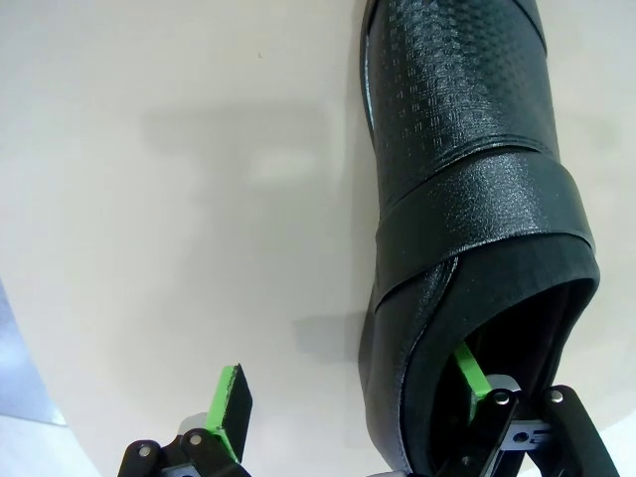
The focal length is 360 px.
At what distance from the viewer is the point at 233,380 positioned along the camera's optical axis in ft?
0.403

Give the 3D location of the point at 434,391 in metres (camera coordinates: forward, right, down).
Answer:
(0.098, 0.034, 0.044)

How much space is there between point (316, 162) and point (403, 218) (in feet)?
0.227

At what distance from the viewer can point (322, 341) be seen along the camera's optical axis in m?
0.187

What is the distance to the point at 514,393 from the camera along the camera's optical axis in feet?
0.319

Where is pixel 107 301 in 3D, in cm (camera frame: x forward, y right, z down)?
(16.6, -11.2, 3.0)

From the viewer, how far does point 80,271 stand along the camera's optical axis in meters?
0.159

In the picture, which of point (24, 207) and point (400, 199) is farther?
point (24, 207)

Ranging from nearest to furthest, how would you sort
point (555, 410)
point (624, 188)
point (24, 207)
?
point (555, 410) < point (24, 207) < point (624, 188)

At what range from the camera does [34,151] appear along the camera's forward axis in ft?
0.446

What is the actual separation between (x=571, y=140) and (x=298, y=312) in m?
0.183

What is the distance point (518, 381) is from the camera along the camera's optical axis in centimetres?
11.9

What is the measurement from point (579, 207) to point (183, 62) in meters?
0.158

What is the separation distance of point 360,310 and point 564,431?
122 mm

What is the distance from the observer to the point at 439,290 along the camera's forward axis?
8.7 centimetres

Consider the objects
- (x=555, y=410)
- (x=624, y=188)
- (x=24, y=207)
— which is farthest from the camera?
(x=624, y=188)

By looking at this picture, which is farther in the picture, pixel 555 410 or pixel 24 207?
pixel 24 207

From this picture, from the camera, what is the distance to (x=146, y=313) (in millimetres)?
170

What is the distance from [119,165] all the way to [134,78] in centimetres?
4.1

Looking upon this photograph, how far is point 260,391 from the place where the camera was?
0.193m

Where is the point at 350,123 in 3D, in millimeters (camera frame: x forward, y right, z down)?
(153, 13, -53)

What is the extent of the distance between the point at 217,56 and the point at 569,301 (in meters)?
0.165
